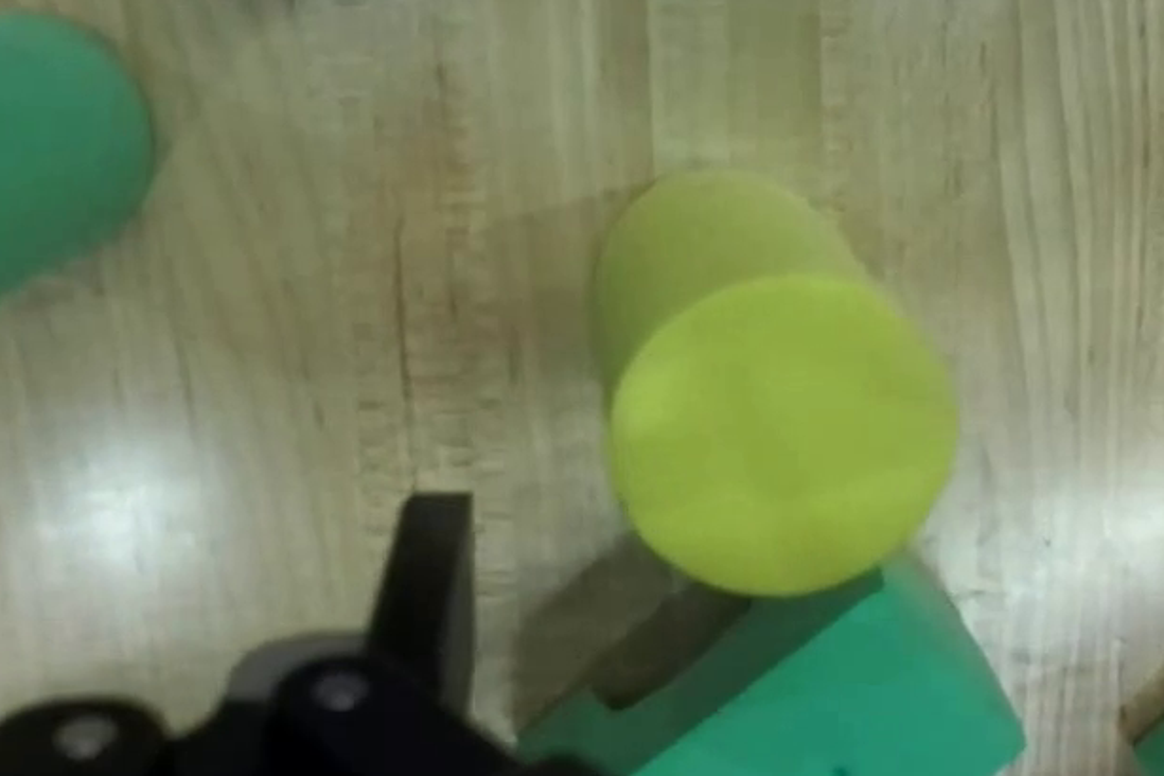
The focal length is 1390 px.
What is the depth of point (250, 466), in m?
0.237
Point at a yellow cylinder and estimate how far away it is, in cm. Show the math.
Location: (776, 381)
Opposite edges: (618, 492), (877, 287)
Apparent span = √((877 − 618)² + (492 − 287)²) = 330 px
Real span ≈ 3.6 cm
Distance = focal length × real span ÷ apparent span = 1390 × 3.6 ÷ 330 = 15.2 cm
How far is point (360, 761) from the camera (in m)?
0.104
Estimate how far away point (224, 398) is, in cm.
23.3
